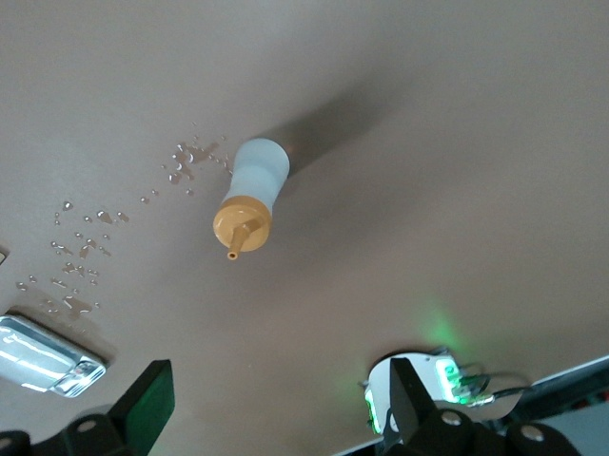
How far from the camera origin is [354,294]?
599 mm

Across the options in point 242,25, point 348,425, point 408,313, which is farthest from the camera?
point 348,425

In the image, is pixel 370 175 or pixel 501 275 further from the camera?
pixel 501 275

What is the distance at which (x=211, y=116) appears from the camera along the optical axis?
17.67 inches

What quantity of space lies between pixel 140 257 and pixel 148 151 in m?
0.18

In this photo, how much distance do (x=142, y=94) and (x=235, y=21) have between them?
0.466 ft

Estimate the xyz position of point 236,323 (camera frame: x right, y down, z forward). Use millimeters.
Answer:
(-124, 166, 647)

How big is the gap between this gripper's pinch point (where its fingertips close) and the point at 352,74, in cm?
35.3

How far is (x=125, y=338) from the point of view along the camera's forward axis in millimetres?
679

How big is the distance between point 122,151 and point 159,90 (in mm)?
100

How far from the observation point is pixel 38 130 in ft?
1.52

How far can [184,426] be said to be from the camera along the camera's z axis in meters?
0.84

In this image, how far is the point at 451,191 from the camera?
1.619 feet

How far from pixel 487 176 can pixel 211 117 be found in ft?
1.18

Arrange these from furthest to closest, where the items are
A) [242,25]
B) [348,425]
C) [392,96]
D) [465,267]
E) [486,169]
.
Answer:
[348,425], [465,267], [486,169], [392,96], [242,25]

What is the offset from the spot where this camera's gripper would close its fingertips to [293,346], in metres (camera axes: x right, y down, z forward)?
(-0.013, 0.155, 0.511)

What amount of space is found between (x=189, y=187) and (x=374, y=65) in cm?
28.3

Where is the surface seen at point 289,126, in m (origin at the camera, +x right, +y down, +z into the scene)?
(-0.021, -0.126, 0.452)

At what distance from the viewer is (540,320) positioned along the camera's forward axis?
2.033ft

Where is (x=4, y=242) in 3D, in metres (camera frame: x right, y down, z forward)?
(-0.469, 0.020, 0.566)

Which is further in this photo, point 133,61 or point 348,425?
point 348,425

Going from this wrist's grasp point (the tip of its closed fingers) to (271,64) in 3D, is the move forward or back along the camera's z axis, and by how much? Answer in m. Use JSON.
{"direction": "forward", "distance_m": 0.250}

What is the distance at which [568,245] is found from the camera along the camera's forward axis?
0.54 metres

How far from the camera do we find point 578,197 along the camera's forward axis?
492 mm

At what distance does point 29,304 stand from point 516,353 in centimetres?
87.5

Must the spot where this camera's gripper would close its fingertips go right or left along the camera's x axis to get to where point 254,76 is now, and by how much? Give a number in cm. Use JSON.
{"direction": "left", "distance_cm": 4.9}

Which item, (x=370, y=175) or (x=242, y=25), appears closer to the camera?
(x=242, y=25)
